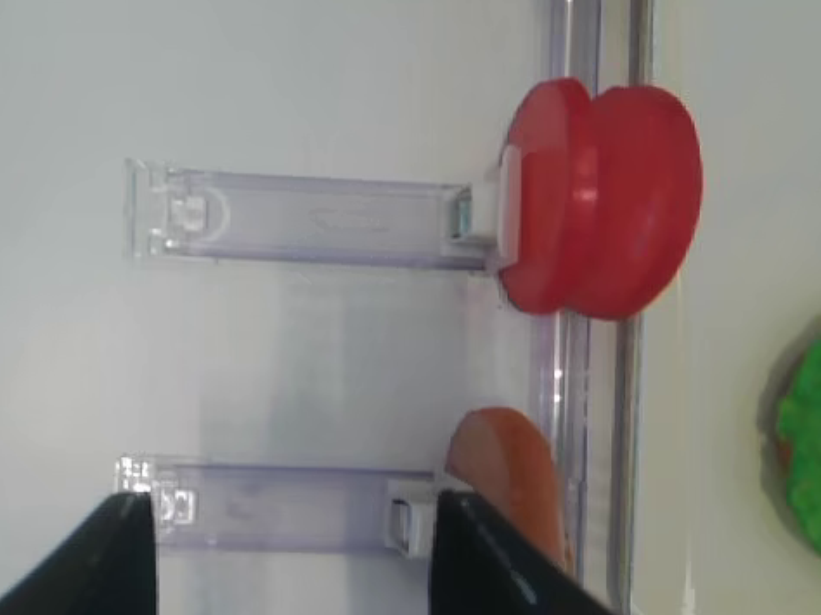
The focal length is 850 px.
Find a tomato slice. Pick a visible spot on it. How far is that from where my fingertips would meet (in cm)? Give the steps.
Where the fingertips would meet: at (296, 524), depth: about 12.1 cm
Tomato slice: at (551, 132), depth: about 28.4 cm
Forward = object depth - fingertip depth = 28.4 - 12.1 = 16.3 cm
Right of the fingertips: about 8.6 cm
Down from the fingertips: about -9.3 cm
Straight-line distance = sqrt(forward^2 + right^2 + down^2) = sqrt(16.3^2 + 8.6^2 + (-9.3)^2) = 20.6 cm
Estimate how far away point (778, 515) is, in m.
0.355
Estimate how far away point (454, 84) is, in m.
0.347
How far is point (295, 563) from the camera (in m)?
0.339
